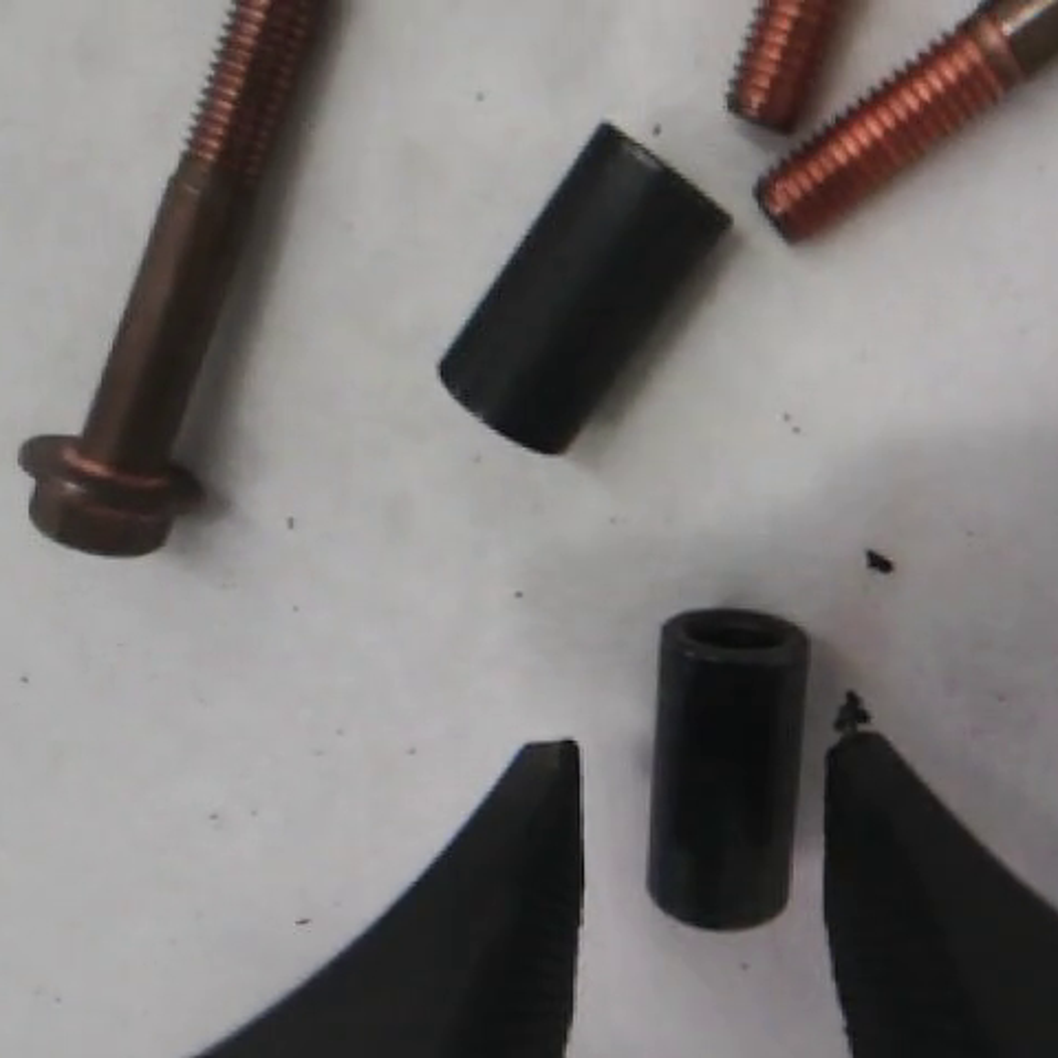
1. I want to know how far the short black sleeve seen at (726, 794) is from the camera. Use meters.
0.125 m
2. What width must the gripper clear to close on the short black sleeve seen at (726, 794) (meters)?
0.017 m
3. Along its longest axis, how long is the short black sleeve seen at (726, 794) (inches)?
1.5 in
